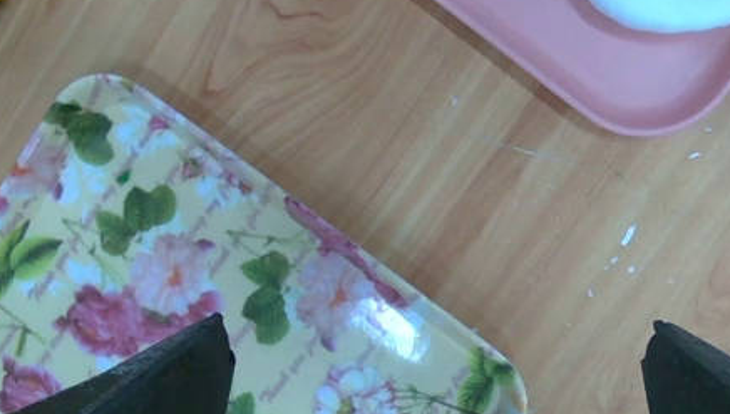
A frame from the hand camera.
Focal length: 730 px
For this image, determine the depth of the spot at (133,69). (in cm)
29cm.
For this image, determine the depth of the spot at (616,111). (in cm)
26cm.
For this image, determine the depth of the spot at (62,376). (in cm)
31cm.
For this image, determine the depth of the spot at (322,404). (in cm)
29cm.
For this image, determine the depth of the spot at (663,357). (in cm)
13cm.
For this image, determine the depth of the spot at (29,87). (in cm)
30cm.
